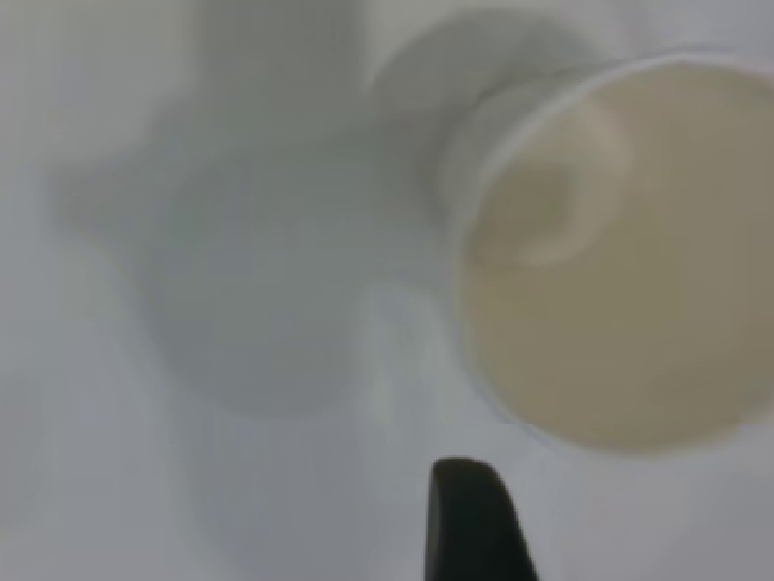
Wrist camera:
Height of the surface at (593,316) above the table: 0.061 metres
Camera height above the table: 0.333 metres
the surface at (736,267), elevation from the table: 0.090 metres
